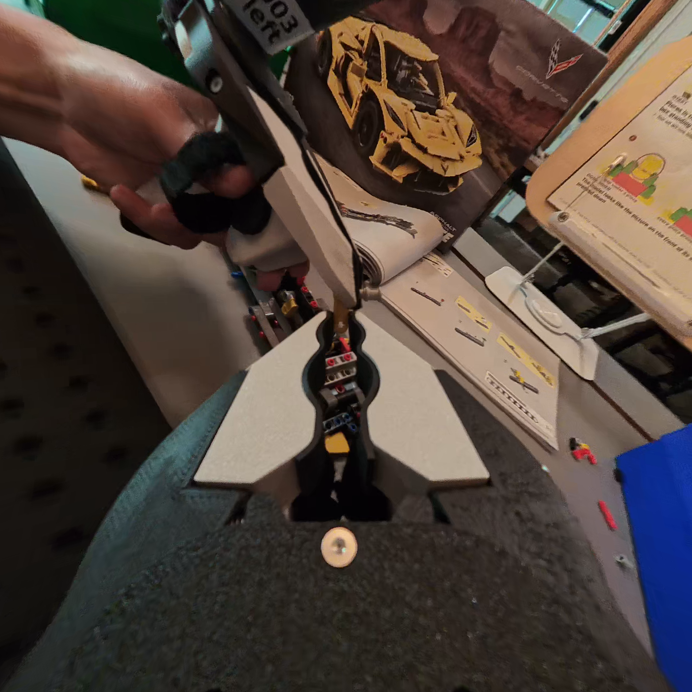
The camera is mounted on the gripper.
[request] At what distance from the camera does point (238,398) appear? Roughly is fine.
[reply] 8 cm
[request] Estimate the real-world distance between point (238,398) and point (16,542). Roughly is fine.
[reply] 11 cm
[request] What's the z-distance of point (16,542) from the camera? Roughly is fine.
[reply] 11 cm
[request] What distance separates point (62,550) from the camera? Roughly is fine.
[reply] 11 cm
